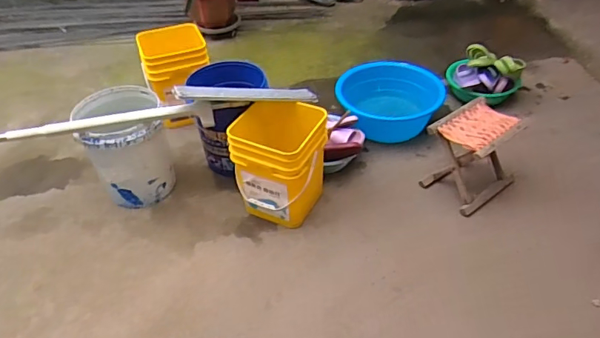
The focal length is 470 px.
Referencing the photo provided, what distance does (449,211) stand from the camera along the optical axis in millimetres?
1587

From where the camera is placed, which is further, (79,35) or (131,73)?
(79,35)

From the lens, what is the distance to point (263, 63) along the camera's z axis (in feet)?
7.852

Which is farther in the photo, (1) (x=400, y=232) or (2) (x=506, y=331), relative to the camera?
(1) (x=400, y=232)

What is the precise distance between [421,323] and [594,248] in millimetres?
575

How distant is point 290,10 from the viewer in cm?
260.8

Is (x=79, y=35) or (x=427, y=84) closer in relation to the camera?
(x=427, y=84)

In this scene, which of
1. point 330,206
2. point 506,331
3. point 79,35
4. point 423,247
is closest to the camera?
point 506,331

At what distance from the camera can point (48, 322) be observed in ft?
4.452

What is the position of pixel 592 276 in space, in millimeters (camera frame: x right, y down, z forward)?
(834, 307, 1344)

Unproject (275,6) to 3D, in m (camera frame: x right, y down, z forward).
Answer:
(-0.147, -0.965, 2.802)

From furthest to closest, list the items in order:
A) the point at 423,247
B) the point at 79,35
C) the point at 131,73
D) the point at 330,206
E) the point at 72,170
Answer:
1. the point at 79,35
2. the point at 131,73
3. the point at 72,170
4. the point at 330,206
5. the point at 423,247

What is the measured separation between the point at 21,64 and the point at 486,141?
2.190m

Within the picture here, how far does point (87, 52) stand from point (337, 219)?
5.253 feet

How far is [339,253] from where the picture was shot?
4.978ft

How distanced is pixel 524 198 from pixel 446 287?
1.424 ft

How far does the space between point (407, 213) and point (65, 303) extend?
3.669 feet

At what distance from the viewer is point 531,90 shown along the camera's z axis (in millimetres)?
2081

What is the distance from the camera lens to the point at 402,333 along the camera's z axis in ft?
4.272

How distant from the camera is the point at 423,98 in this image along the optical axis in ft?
5.846

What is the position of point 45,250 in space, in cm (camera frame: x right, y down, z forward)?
(-85.6, 27.3, 158.9)

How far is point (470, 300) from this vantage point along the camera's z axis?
1355 mm

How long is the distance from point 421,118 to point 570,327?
2.783 feet
